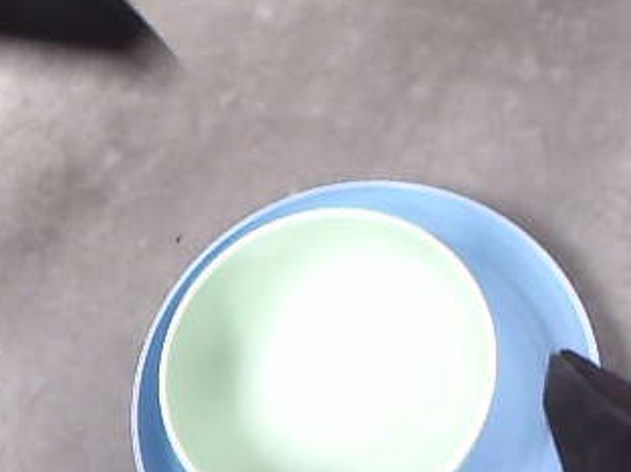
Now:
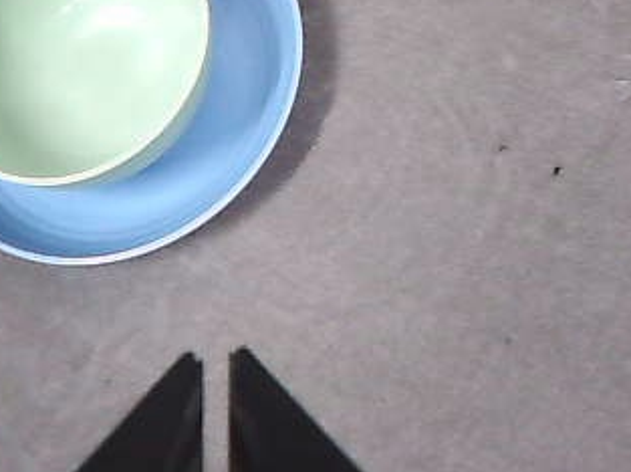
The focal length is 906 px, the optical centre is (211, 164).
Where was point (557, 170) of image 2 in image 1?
hidden
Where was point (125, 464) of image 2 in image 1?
on the gripper
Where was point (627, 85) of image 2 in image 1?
out of view
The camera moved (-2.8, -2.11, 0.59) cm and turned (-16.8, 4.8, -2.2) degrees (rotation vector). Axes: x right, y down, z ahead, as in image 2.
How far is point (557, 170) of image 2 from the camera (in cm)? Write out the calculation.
Same point in image 1: hidden, so can't triangulate
Depth by eye: about 39.7 cm
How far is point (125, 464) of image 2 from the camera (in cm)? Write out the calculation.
Same point in image 1: it moves with the camera, so can't triangulate
Depth by eye: about 9.0 cm
